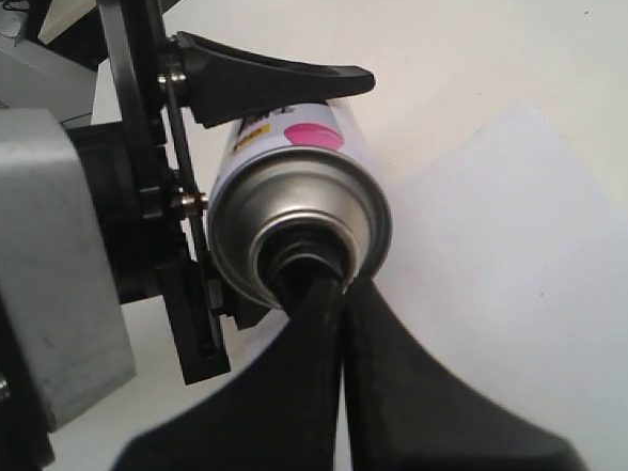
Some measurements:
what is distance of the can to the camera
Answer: Maybe 16.6 cm.
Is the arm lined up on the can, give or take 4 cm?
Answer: Yes.
